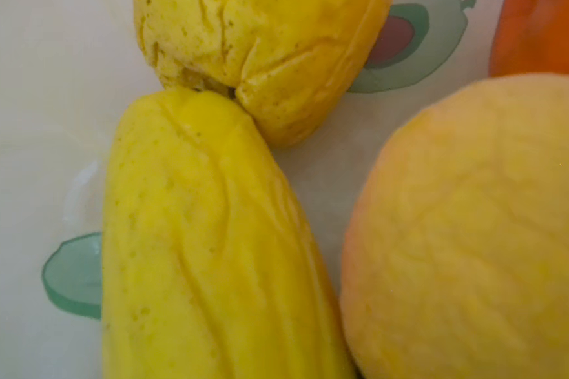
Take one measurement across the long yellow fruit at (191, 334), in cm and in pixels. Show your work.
Real size ≈ 4.3 cm
Endpoints: (103, 338), (340, 328)
Size in the image = √((340 - 103)² + (338 - 328)²) = 237 px
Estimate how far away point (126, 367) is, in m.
0.074
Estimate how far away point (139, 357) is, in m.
0.073
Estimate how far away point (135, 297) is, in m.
0.077
